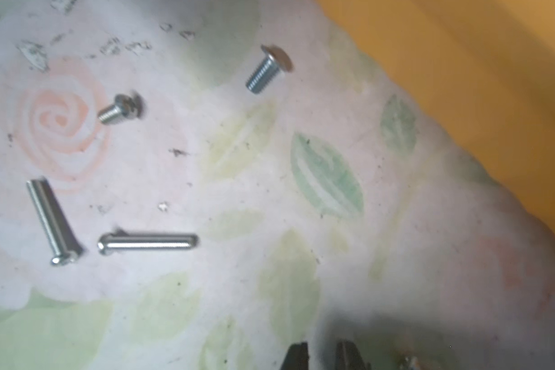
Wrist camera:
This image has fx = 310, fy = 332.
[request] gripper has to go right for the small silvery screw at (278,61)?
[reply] No.
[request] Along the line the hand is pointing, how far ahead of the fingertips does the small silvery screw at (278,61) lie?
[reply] Roughly 6.1 centimetres.
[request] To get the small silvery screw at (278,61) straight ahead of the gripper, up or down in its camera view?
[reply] Up.
